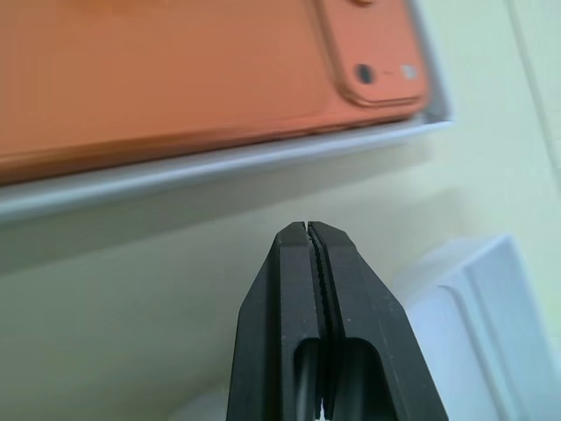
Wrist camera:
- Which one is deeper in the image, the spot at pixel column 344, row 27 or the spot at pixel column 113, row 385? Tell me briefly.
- Probably the spot at pixel column 344, row 27.
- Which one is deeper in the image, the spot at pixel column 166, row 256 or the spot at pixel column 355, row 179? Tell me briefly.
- Probably the spot at pixel column 355, row 179.
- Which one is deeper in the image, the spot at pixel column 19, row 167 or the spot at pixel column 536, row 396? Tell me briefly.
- Probably the spot at pixel column 536, row 396.
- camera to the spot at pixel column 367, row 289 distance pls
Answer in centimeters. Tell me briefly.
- Looks like 6.8 cm.
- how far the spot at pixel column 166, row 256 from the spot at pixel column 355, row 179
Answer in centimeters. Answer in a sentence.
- I get 7.5 cm.
